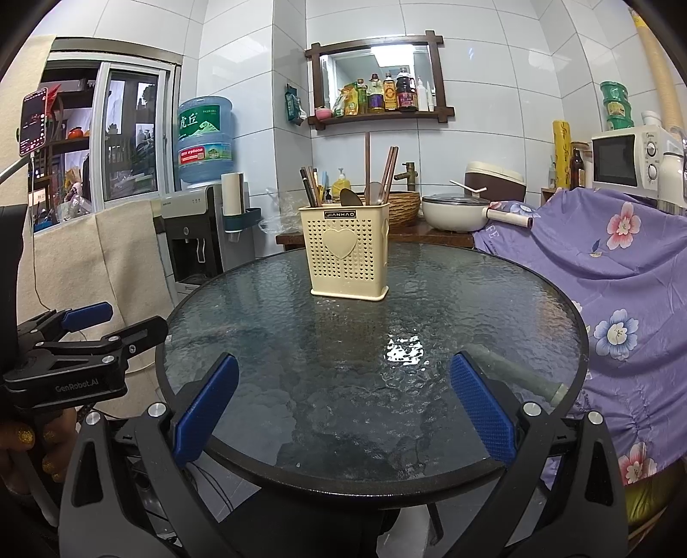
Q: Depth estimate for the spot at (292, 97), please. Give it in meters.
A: 1.028 m.
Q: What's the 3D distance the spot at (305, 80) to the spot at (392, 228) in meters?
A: 1.026 m.
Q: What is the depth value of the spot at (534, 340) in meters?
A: 0.281 m.
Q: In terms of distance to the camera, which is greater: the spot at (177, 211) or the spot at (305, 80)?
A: The spot at (305, 80).
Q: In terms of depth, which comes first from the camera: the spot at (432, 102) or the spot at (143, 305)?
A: The spot at (143, 305).
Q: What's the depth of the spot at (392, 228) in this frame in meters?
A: 1.020 m.
